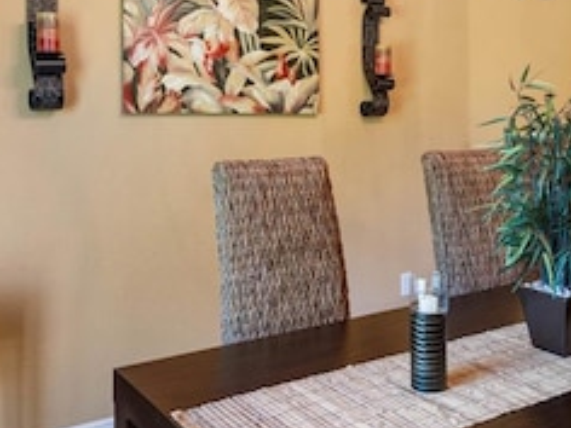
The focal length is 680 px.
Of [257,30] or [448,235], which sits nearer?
[448,235]

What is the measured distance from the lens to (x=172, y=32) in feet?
8.90

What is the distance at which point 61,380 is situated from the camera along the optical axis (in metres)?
2.74

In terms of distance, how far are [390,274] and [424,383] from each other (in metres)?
2.13

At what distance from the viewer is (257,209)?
6.20 feet

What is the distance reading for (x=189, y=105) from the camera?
2800 millimetres

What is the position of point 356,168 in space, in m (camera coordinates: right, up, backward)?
(0.36, 0.24, -3.29)

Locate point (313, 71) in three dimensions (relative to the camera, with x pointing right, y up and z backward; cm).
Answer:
(14, 67, -307)

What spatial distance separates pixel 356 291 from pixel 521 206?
191 centimetres

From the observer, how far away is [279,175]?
76.9 inches

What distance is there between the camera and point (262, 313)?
1.85 metres

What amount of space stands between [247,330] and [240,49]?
145cm

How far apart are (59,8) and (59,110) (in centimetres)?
38

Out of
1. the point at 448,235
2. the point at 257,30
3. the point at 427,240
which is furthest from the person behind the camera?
the point at 427,240

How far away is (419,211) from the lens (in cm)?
354

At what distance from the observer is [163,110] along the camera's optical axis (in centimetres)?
275

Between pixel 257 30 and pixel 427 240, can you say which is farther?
pixel 427 240

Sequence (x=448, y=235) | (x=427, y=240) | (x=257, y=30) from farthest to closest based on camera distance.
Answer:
(x=427, y=240) > (x=257, y=30) > (x=448, y=235)

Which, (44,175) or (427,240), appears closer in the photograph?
(44,175)

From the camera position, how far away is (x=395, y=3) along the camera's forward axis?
3300mm

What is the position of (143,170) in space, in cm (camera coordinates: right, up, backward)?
(-55, 19, -277)

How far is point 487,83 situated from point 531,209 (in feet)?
7.26

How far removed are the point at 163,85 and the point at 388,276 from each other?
4.96ft
